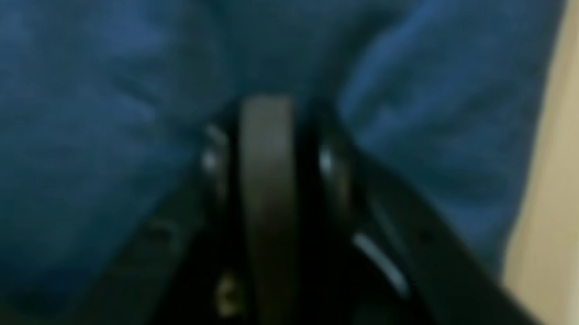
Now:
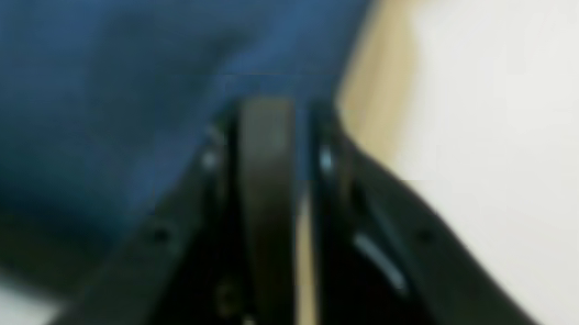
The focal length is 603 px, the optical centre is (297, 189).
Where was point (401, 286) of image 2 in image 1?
on the gripper
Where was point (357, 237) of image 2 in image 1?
on the gripper
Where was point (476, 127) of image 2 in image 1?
out of view
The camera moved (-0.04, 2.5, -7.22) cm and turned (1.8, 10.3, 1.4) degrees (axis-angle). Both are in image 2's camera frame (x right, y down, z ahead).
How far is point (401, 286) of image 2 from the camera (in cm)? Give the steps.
Same point in image 1: it moves with the camera, so can't triangulate
Depth ≈ 7.6 cm
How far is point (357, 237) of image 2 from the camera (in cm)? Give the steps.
Same point in image 1: it moves with the camera, so can't triangulate
Depth ≈ 8.6 cm
